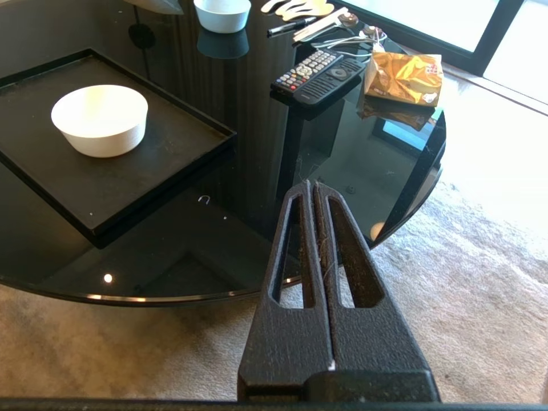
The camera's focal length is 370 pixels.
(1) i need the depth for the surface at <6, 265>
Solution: around 40.4 centimetres
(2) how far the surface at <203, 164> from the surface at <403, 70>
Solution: around 41.3 centimetres
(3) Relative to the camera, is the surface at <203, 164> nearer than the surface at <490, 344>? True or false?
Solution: true
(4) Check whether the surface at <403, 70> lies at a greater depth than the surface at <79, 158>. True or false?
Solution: true
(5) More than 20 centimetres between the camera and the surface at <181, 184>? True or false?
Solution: true
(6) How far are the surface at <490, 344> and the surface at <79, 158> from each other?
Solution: around 94.2 centimetres
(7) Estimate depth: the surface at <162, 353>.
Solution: around 77.1 centimetres
